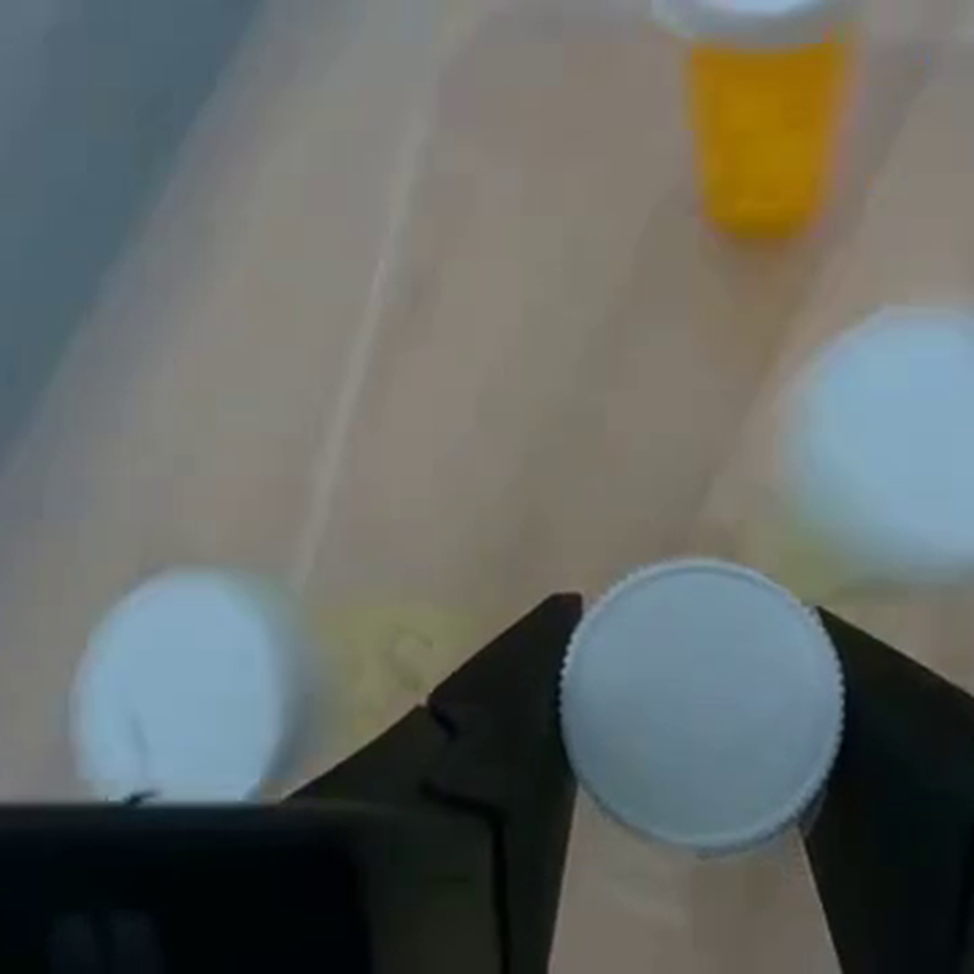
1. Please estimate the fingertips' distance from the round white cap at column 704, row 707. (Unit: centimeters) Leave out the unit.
3.4
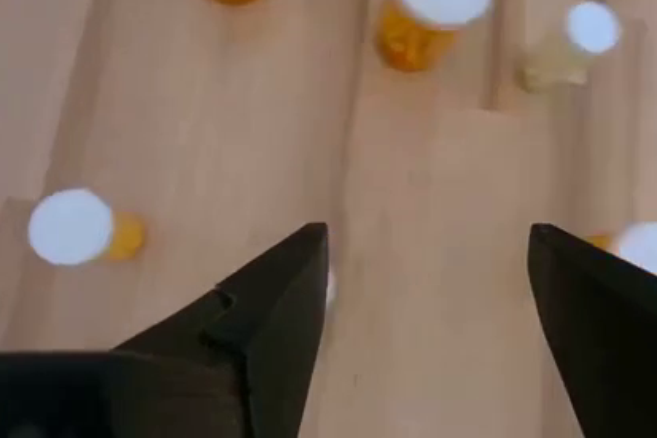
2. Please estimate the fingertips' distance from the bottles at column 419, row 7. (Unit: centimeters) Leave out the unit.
14.0
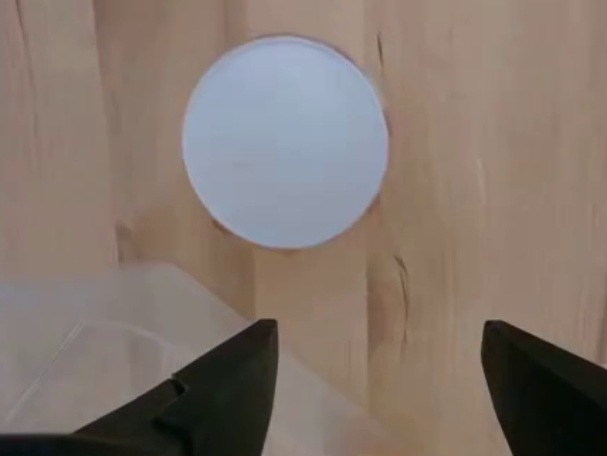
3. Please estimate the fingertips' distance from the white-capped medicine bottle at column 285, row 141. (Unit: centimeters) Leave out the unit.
5.1
